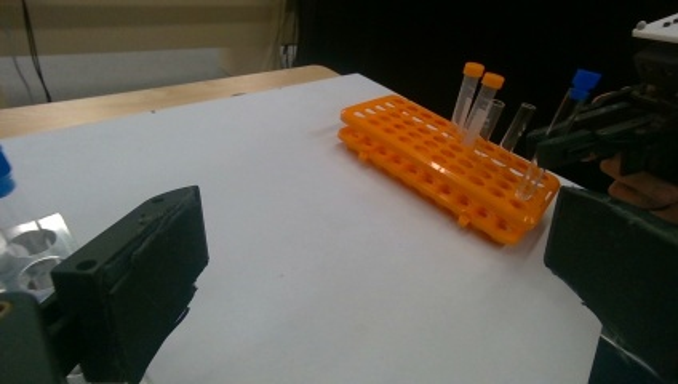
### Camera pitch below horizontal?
About 37 degrees

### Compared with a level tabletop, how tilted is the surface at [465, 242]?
About 0 degrees

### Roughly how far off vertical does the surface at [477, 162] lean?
About 88 degrees

